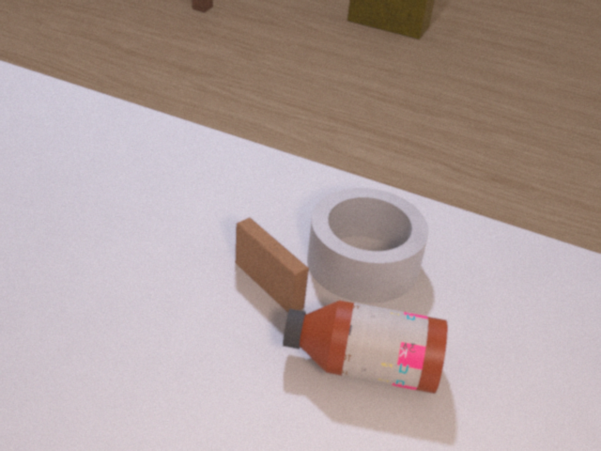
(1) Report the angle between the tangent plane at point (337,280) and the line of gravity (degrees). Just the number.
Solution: 0
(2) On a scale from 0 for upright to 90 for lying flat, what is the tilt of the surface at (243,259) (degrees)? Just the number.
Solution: 0
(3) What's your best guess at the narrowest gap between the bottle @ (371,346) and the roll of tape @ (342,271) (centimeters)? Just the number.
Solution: 4.3
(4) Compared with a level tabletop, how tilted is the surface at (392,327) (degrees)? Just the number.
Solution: 11
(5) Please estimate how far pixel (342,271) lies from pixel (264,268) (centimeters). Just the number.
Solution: 6.7
